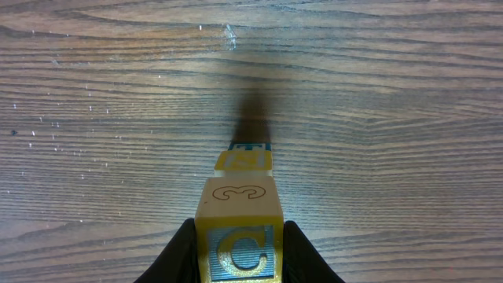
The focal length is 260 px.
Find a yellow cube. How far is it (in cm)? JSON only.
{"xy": [240, 212], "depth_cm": 8.4}
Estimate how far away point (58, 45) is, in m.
0.175
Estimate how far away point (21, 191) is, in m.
0.211
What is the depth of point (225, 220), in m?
0.082
